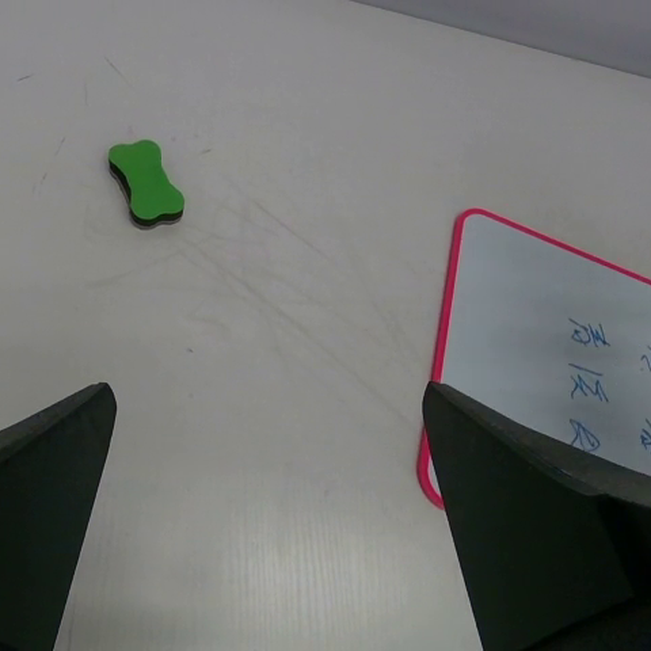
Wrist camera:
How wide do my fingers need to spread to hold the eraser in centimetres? 3.6 cm
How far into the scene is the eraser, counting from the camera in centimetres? 40.7 cm
